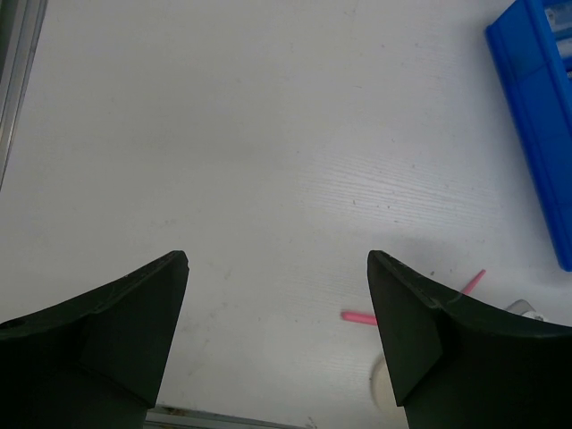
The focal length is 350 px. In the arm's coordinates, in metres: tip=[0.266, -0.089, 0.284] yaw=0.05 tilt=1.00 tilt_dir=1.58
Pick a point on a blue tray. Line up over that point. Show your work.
Blue tray: pixel (529, 37)
Spot straight below the gripper: (269, 258)
Error right in the picture: about 0.296 m
Error up in the picture: about 0.248 m
Picture right, in the arm's axes = (cos(yaw), sin(yaw)) = (cos(0.05), sin(0.05)) = (0.999, 0.050)
Picture up, in the arm's axes = (-sin(yaw), cos(yaw)) = (-0.050, 0.999)
Move = error right * picture right + error up * picture up = 0.296 * (0.999, 0.050) + 0.248 * (-0.050, 0.999) = (0.283, 0.263) m
New position = tip + move = (0.266, -0.089) + (0.283, 0.263) = (0.549, 0.174) m
Length of the move = sqrt(0.283^2 + 0.263^2) = 0.386 m
Lined up to begin with (within 0.02 m)? 0.386 >= 0.02, so no
